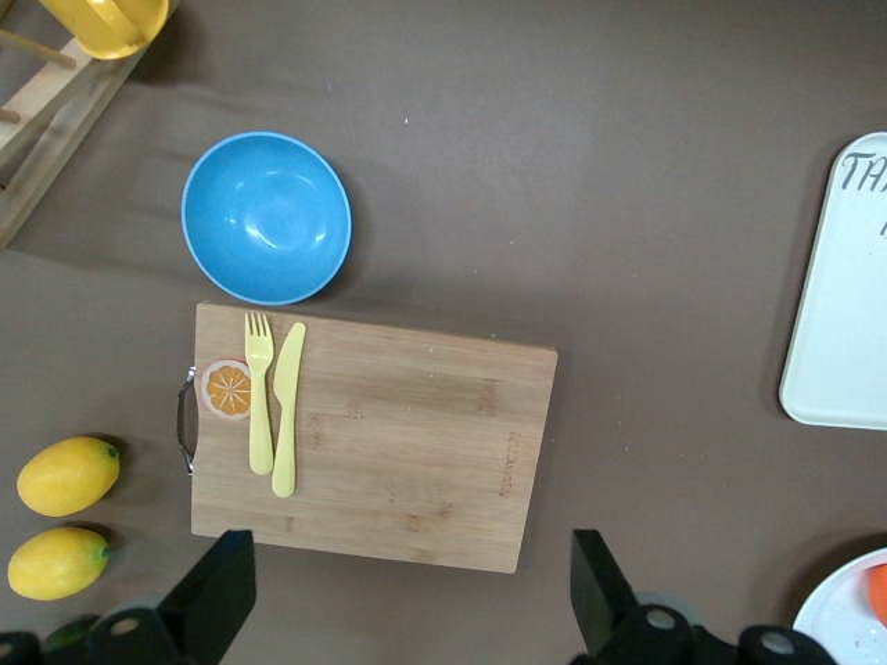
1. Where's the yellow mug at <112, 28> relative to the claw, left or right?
left
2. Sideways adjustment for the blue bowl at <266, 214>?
14.6 centimeters to the left
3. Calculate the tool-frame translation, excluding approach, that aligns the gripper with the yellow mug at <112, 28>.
21.0 centimeters to the left / 24.9 centimeters up
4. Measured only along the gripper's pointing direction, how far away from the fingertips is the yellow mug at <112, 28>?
20.8 centimeters
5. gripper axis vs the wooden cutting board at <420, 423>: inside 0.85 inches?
no
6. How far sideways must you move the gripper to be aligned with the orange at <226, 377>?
19.3 centimeters to the left
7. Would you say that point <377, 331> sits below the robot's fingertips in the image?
no
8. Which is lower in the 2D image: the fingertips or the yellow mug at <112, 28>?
the fingertips
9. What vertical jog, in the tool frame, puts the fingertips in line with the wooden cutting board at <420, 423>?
4.7 centimeters down
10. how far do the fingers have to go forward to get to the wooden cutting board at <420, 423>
33.7 centimeters
